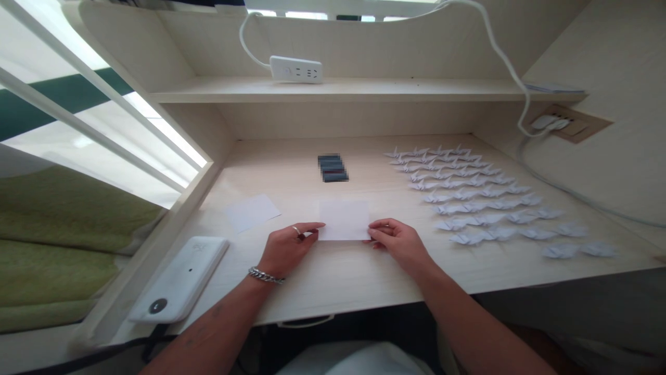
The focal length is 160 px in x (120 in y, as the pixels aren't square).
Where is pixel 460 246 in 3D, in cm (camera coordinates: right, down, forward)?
(24.5, 15.7, 33.4)

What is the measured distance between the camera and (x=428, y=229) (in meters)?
0.361

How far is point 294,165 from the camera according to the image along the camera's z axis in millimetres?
519

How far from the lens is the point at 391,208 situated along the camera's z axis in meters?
0.407

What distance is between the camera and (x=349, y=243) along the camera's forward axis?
311 millimetres

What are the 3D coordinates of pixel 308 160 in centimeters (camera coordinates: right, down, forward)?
(-10.6, -12.6, 55.3)

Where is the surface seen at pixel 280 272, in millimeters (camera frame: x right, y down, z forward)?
(-89, 167, 247)

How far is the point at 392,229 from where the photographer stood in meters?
0.308

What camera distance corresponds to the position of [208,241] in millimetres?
297

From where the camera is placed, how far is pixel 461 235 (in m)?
0.340

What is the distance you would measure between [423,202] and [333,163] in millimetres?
295

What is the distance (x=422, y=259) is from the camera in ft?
0.817

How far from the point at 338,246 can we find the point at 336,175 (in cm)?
26.0

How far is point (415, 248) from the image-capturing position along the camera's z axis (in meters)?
0.256
